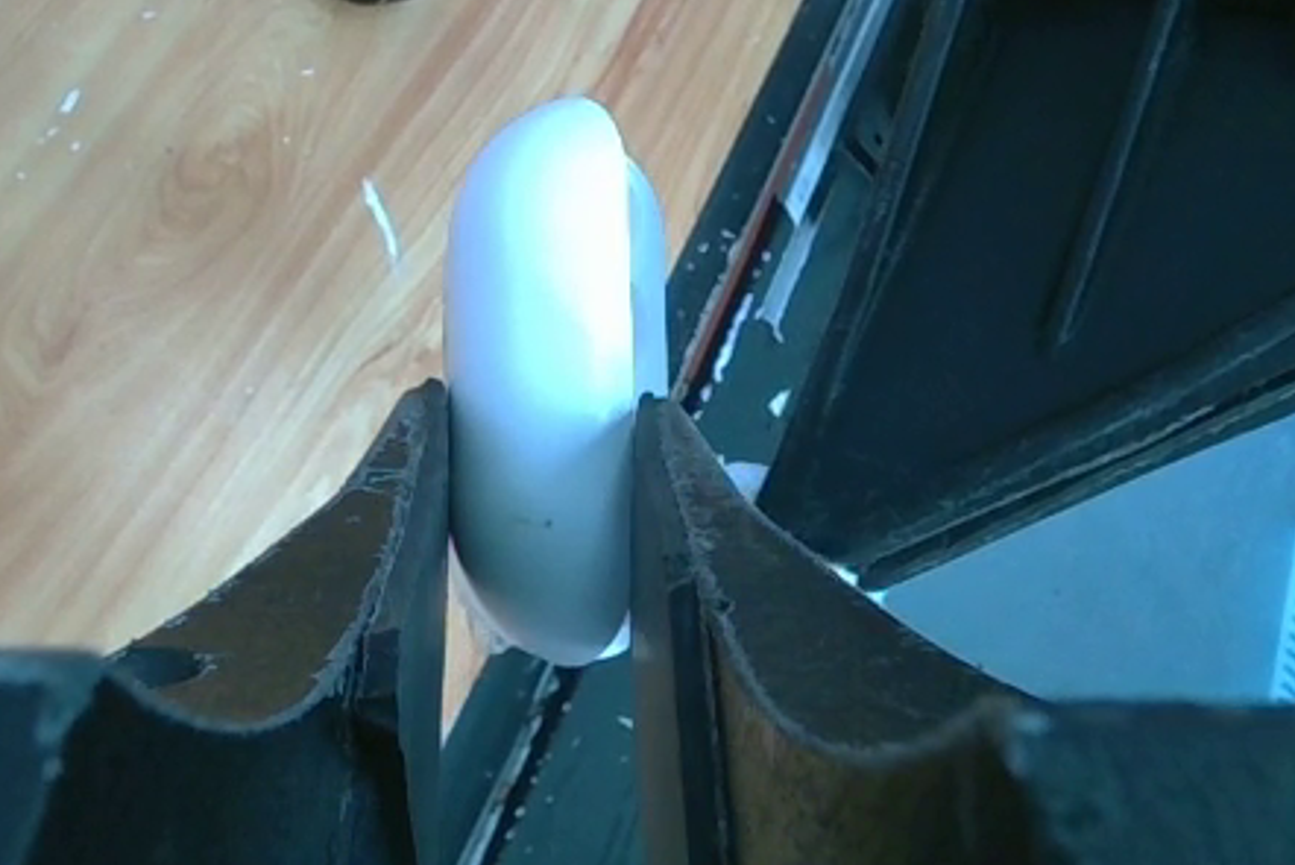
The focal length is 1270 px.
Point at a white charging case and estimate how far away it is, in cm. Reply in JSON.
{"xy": [558, 347], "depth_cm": 13.7}
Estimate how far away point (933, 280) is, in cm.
14.6
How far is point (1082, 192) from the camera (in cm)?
14.2
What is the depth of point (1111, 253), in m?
0.139
